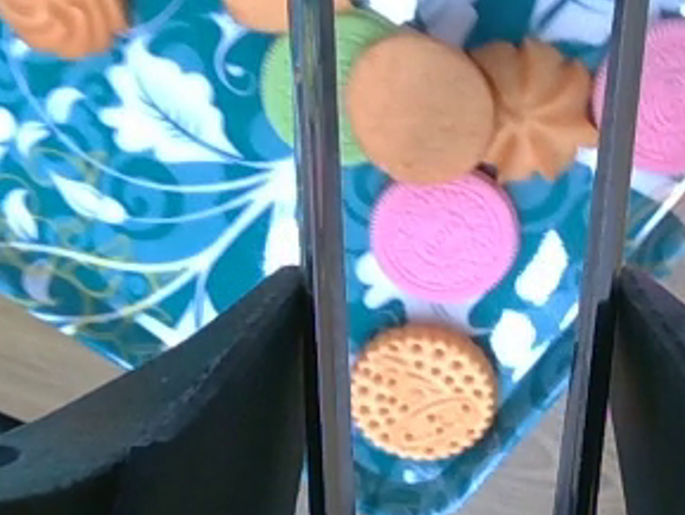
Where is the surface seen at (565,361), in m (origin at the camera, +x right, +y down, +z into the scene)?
(0.069, 0.032, 0.281)

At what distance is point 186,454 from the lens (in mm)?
84

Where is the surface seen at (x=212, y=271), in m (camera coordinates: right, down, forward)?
(-0.040, 0.004, 0.302)

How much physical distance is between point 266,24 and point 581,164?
98 mm

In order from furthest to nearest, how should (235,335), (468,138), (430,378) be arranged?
(430,378) > (468,138) > (235,335)

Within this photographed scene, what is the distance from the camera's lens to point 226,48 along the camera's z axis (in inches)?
10.74

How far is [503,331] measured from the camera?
291 mm

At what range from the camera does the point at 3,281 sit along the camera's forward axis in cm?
30.5

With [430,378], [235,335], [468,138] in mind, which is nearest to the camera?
[235,335]

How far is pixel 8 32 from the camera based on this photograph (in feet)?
0.93

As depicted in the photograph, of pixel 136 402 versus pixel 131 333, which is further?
pixel 131 333

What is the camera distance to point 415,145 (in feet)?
0.84

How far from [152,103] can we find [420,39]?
8.7cm

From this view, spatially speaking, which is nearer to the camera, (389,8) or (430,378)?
(389,8)

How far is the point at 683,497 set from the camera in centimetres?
9.3

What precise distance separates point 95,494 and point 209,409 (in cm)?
2.4

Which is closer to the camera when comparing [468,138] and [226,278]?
[468,138]

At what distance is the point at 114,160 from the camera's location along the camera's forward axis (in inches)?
11.56

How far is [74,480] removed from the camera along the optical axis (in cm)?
6.6

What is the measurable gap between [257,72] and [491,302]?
9.9cm

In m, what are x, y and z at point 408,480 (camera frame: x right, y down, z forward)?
(0.023, 0.076, 0.318)

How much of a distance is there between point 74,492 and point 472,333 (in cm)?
23.6

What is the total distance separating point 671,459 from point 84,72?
0.756 feet
